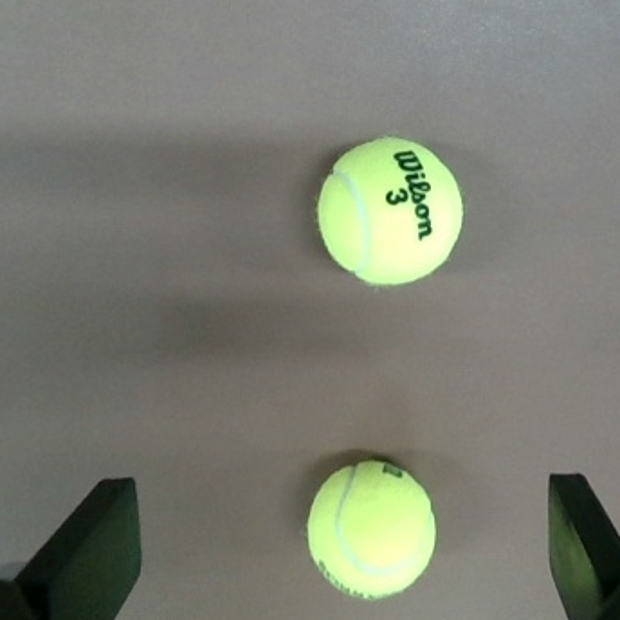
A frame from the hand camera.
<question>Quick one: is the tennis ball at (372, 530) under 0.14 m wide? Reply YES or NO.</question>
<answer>YES</answer>
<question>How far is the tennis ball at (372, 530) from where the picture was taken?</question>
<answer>Roughly 34.3 cm from the viewpoint.</answer>
